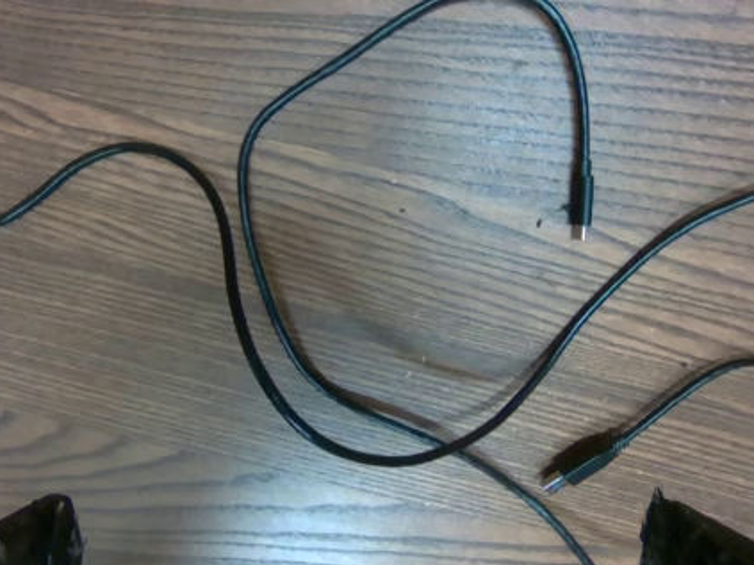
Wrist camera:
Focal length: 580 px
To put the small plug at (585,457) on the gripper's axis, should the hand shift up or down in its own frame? down
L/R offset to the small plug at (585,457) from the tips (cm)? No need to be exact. right: 11 centimetres
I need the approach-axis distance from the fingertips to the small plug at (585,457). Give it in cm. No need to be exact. 16 centimetres
